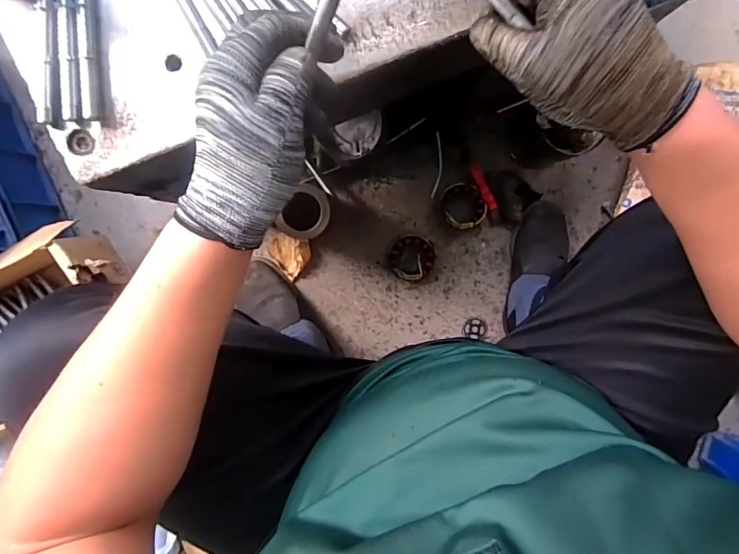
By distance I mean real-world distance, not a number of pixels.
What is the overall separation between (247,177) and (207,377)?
0.551 ft

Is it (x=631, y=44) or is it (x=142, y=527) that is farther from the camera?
(x=142, y=527)

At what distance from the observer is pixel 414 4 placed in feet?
1.216

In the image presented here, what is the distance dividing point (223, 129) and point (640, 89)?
0.786 ft

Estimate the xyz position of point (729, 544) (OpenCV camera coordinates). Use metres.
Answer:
(0.181, 0.134, 0.205)

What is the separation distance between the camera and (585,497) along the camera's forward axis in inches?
10.29

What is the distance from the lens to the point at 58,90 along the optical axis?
0.373 m

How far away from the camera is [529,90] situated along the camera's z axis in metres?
0.254

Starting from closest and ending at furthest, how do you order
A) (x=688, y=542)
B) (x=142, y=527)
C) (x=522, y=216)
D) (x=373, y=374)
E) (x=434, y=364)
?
(x=688, y=542)
(x=142, y=527)
(x=434, y=364)
(x=373, y=374)
(x=522, y=216)

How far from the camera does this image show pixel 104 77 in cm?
37.8

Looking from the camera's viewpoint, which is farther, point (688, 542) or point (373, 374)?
point (373, 374)

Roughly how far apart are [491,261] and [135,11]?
0.658 m

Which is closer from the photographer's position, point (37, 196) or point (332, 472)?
point (332, 472)

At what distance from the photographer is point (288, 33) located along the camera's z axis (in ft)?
0.900

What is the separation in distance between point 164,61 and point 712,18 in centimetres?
98.0

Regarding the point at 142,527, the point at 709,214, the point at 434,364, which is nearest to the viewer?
the point at 709,214

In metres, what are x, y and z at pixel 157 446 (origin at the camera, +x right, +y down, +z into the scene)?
(-0.150, 0.121, 0.332)

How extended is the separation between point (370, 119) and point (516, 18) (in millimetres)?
536

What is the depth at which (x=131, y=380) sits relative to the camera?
0.994 feet

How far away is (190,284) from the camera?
29.3 centimetres

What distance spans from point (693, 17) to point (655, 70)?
0.808m

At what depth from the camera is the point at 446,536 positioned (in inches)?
11.21

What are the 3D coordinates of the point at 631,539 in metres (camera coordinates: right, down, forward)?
(0.143, 0.143, 0.229)
